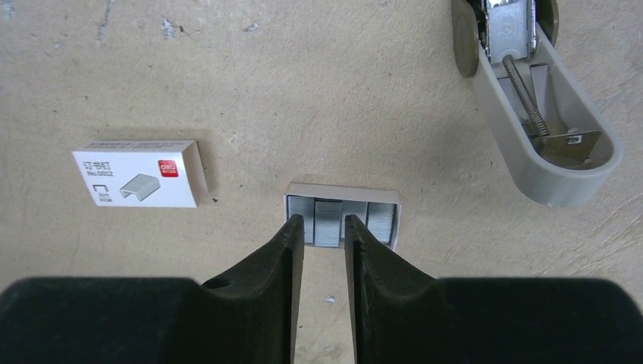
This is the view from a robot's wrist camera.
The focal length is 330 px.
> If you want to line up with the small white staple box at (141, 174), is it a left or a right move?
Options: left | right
left
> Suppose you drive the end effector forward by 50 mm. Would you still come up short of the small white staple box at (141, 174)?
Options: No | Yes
No
